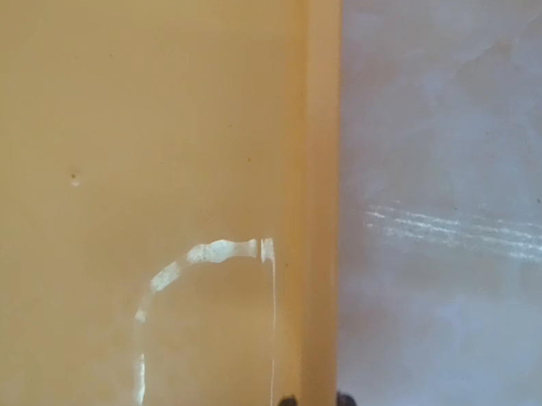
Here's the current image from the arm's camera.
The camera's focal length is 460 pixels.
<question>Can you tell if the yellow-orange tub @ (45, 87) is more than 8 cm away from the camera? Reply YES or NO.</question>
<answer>YES.</answer>
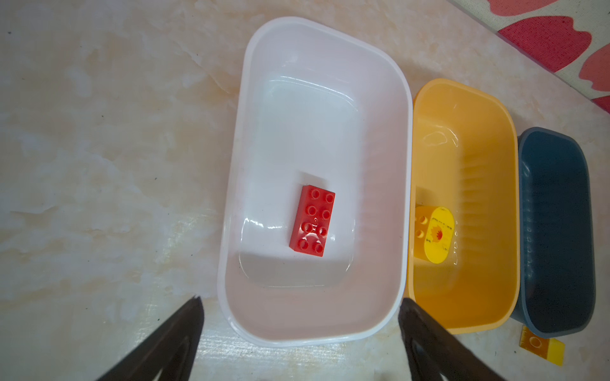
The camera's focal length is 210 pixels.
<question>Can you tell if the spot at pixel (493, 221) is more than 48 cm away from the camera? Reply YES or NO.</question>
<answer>NO.</answer>
